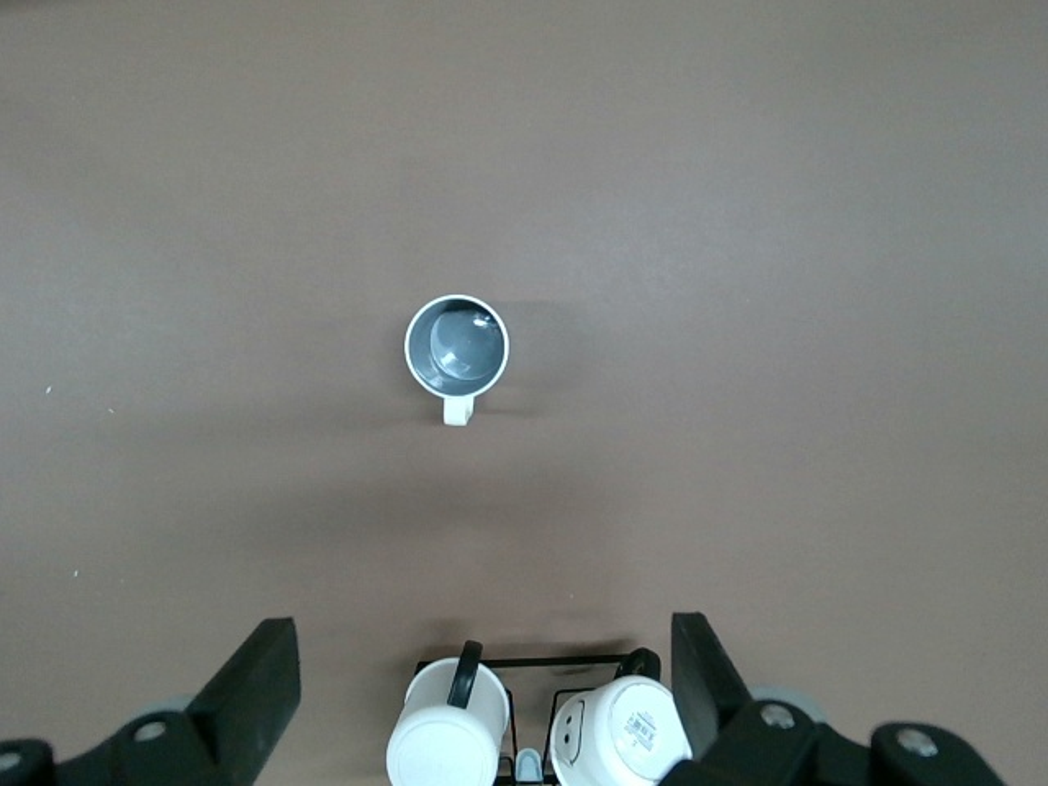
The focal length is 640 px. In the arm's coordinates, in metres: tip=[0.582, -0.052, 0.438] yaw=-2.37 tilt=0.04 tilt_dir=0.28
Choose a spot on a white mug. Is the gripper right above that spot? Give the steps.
White mug: at (616, 732)
Going straight down, the gripper lands at: (529, 413)
Gap right in the image ≈ 0.065 m
Gap up in the image ≈ -0.221 m
Image right, in the arm's axes = (cos(yaw), sin(yaw)) = (cos(-2.37), sin(-2.37)) = (-0.717, -0.697)
Image up, in the arm's axes = (-sin(yaw), cos(yaw)) = (0.697, -0.717)
Move = gap right × image right + gap up × image up = 0.065 × (-0.717, -0.697) + (-0.221) × (0.697, -0.717) = (-0.201, 0.113) m
New position = tip + move = (0.582, -0.052) + (-0.201, 0.113) = (0.381, 0.061) m
Distance to move = √((-0.201)² + 0.113²) = 0.231 m
Lined up (within 0.02 m)? 0.231 ≥ 0.02, so no
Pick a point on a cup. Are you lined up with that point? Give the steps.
Cup: at (456, 343)
Going straight down, the gripper lands at: (529, 413)
Gap right in the image ≈ -0.068 m
Gap up in the image ≈ 0.068 m
Image right, in the arm's axes = (cos(yaw), sin(yaw)) = (cos(-2.37), sin(-2.37)) = (-0.717, -0.697)
Image up, in the arm's axes = (-sin(yaw), cos(yaw)) = (0.697, -0.717)
Move = gap right × image right + gap up × image up = -0.068 × (-0.717, -0.697) + 0.068 × (0.697, -0.717) = (0.096, -0.001) m
New position = tip + move = (0.582, -0.052) + (0.096, -0.001) = (0.678, -0.053) m
Distance to move = √(0.096² + (-0.001)²) = 0.096 m
Lined up (within 0.02 m)? 0.096 ≥ 0.02, so no
